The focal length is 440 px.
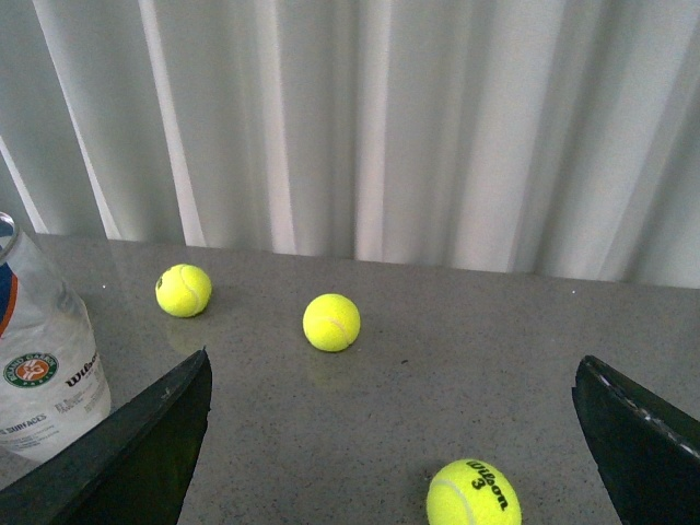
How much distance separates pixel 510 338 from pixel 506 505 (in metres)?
0.27

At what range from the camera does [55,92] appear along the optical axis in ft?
2.10

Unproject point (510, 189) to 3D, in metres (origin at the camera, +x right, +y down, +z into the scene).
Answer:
(0.228, -0.112, 0.622)

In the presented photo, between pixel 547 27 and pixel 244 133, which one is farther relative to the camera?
pixel 244 133

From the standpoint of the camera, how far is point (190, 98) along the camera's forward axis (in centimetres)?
61.0

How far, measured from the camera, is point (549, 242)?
0.69 meters

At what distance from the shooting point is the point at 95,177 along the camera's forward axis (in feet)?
2.21

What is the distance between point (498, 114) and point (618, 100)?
5.89 inches

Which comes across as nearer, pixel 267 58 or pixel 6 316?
pixel 6 316

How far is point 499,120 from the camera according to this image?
57.6cm

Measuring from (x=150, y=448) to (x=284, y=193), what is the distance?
24.21 inches

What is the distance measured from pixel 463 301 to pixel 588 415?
0.53 m

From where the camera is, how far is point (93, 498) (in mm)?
63

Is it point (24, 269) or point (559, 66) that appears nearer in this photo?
point (24, 269)

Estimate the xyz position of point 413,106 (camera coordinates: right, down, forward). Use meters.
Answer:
(0.084, -0.215, 0.578)

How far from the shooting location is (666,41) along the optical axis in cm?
50.0

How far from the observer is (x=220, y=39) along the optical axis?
0.58m
